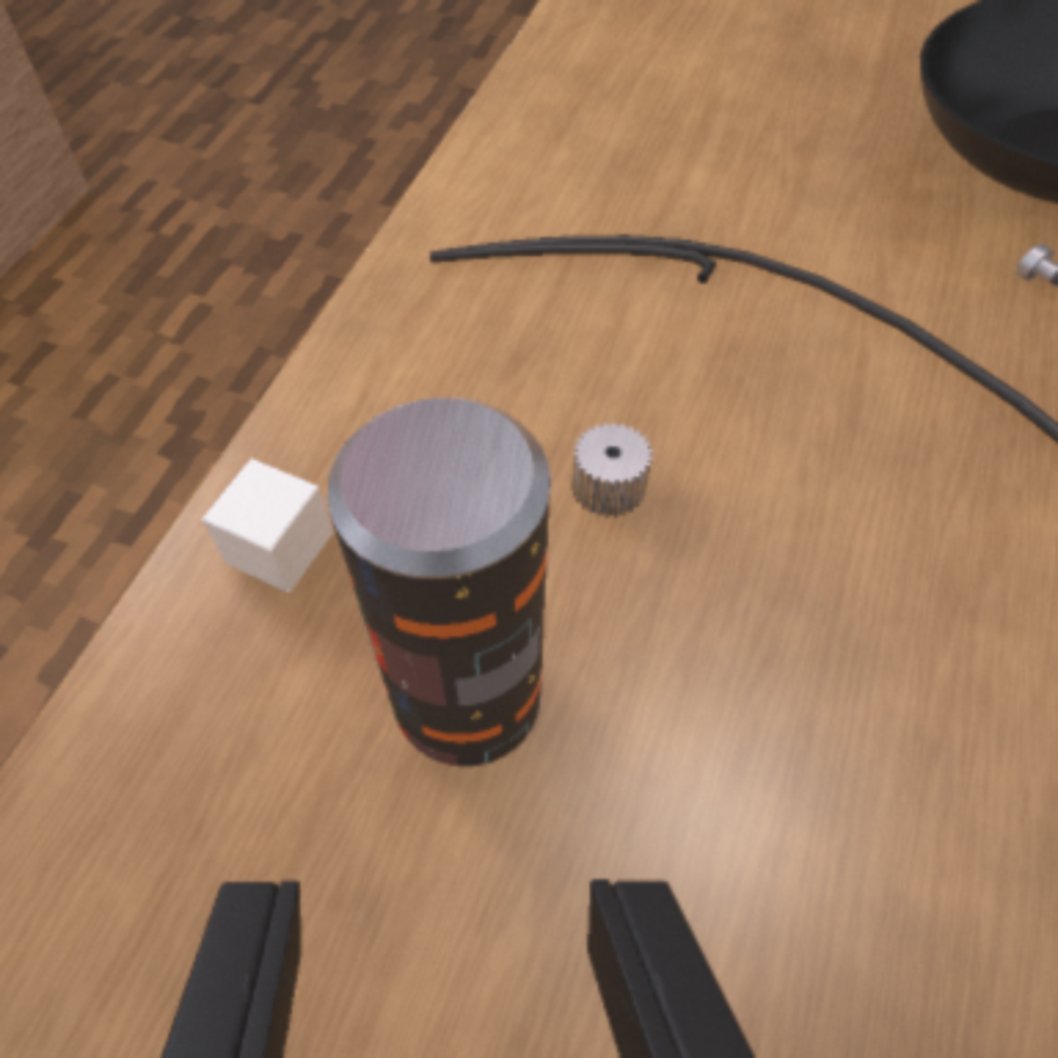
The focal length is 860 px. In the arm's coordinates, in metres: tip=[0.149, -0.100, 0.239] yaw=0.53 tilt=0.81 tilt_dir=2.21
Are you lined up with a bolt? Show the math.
Bolt: at (1048, 271)
Going straight down, the gripper lands at: (491, 1035)
Gap right in the picture ≈ 0.265 m
Gap up in the picture ≈ 0.292 m
Picture right, in the arm's axes = (cos(yaw), sin(yaw)) = (cos(0.53), sin(0.53)) = (0.863, 0.506)
Picture up, in the arm's axes = (-sin(yaw), cos(yaw)) = (-0.506, 0.863)
Move = gap right · picture right + gap up · picture up = 0.265 · (0.863, 0.506) + 0.292 · (-0.506, 0.863) = (0.081, 0.386) m
New position = tip + move = (0.149, -0.100) + (0.081, 0.386) = (0.230, 0.286) m
Length of the move = √(0.081² + 0.386²) = 0.394 m
Lined up (within 0.02 m)? 0.394 ≥ 0.02, so no
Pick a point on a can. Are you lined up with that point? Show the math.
Can: at (450, 568)
Going straight down, the gripper lands at: (491, 1035)
Gap right in the picture ≈ -0.001 m
Gap up in the picture ≈ 0.079 m
Picture right, in the arm's axes = (cos(yaw), sin(yaw)) = (cos(0.53), sin(0.53)) = (0.863, 0.506)
Picture up, in the arm's axes = (-sin(yaw), cos(yaw)) = (-0.506, 0.863)
Move = gap right · picture right + gap up · picture up = -0.001 · (0.863, 0.506) + 0.079 · (-0.506, 0.863) = (-0.041, 0.068) m
New position = tip + move = (0.149, -0.100) + (-0.041, 0.068) = (0.108, -0.032) m
Length of the move = √((-0.041)² + 0.068²) = 0.079 m
Lined up (within 0.02 m)? 0.079 ≥ 0.02, so no
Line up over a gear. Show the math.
Gear: at (610, 469)
Going straight down, the gripper lands at: (491, 1035)
Gap right in the picture ≈ 0.056 m
Gap up in the picture ≈ 0.187 m
Picture right, in the arm's axes = (cos(yaw), sin(yaw)) = (cos(0.53), sin(0.53)) = (0.863, 0.506)
Picture up, in the arm's axes = (-sin(yaw), cos(yaw)) = (-0.506, 0.863)
Move = gap right · picture right + gap up · picture up = 0.056 · (0.863, 0.506) + 0.187 · (-0.506, 0.863) = (-0.046, 0.190) m
New position = tip + move = (0.149, -0.100) + (-0.046, 0.190) = (0.103, 0.090) m
Length of the move = √((-0.046)² + 0.190²) = 0.195 m
Lined up before the move (within 0.02 m)? 0.195 ≥ 0.02, so no
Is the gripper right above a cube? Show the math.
Cube: at (268, 524)
Going straight down, the gripper lands at: (491, 1035)
Gap right in the picture ≈ -0.074 m
Gap up in the picture ≈ 0.164 m
Picture right, in the arm's axes = (cos(yaw), sin(yaw)) = (cos(0.53), sin(0.53)) = (0.863, 0.506)
Picture up, in the arm's axes = (-sin(yaw), cos(yaw)) = (-0.506, 0.863)
Move = gap right · picture right + gap up · picture up = -0.074 · (0.863, 0.506) + 0.164 · (-0.506, 0.863) = (-0.147, 0.104) m
New position = tip + move = (0.149, -0.100) + (-0.147, 0.104) = (0.002, 0.004) m
Length of the move = √((-0.147)² + 0.104²) = 0.180 m
Lined up (within 0.02 m)? 0.180 ≥ 0.02, so no
